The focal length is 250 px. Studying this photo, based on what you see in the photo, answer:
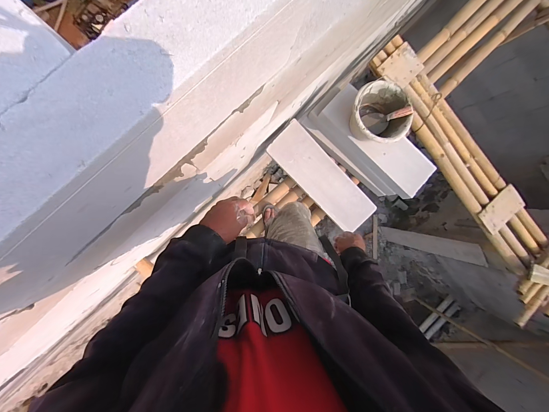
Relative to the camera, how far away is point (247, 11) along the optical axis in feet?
0.755

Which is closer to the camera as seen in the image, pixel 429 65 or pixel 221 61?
pixel 221 61

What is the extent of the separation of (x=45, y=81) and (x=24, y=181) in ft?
0.283

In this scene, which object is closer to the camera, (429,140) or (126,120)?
(126,120)

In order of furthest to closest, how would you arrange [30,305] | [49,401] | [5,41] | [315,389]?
[30,305]
[49,401]
[5,41]
[315,389]

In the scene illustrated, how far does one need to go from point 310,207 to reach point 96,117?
3.912 feet

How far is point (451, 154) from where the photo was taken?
1432 mm

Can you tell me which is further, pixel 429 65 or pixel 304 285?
pixel 429 65

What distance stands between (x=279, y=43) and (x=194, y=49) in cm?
15.2

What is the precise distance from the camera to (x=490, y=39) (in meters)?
1.480

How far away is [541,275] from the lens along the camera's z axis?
4.761 ft

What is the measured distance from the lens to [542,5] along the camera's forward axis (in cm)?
159.1

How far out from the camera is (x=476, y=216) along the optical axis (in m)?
1.502

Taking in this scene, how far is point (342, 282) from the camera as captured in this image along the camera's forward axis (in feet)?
1.616

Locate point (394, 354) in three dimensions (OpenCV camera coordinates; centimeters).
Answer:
(9.9, 12.3, 20.5)

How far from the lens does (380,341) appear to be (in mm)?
217

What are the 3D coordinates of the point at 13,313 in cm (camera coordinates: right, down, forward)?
(-40.4, 16.7, 38.4)

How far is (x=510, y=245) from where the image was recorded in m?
1.527

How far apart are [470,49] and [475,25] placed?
0.139m

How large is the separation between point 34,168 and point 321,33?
1.525ft

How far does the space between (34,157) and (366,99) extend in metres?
1.139

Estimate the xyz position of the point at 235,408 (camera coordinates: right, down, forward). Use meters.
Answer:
(-0.025, 0.132, 0.161)

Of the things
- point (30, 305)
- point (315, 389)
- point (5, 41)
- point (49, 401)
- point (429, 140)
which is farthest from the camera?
point (429, 140)
